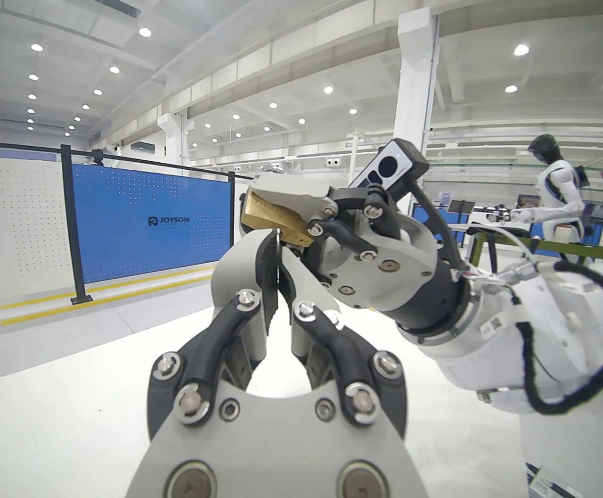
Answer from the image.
Would point column 130, row 267 be farther from the viewpoint than point column 199, row 252? Answer yes or no.
Answer:
No
I need the actual distance from point column 64, row 314 to point column 131, row 279, not the on-screen one. Give it in cm. Roughly is fine. Say it as you would aloud.
Answer:
Fifty-seven centimetres
Camera distance of point column 127, row 224, in cm? Roughly is fine. Say it as you would aloud.
Answer:
One hundred eighty-seven centimetres
Which would the camera see as farther away: point column 131, row 279 or point column 64, row 314?
Answer:
Point column 131, row 279
Can you measure point column 68, row 311 to point column 127, row 224, in cm? Roughly is fine. Say it as you would aloud.
Answer:
Seventy-eight centimetres
Next: point column 68, row 311 or point column 110, row 208, which is closer to the camera?
Answer:
Point column 68, row 311
How distant is point column 199, row 252 from point column 130, row 267, in cm? Roughly is fine. Say it as you would aloud.
Answer:
Sixty-seven centimetres
